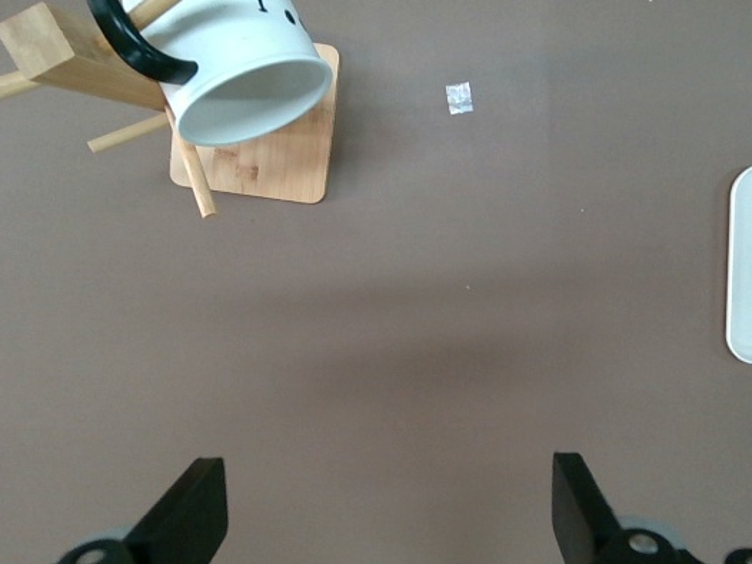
Input: How far are the pincers' tips from the cup at (x=233, y=59)? Answer in a sentence.
Output: From the end effector fingertips to the cup at (x=233, y=59) it is 21.9 cm.
